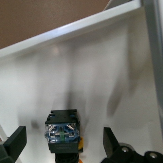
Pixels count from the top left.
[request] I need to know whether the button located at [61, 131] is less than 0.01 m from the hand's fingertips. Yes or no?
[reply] No
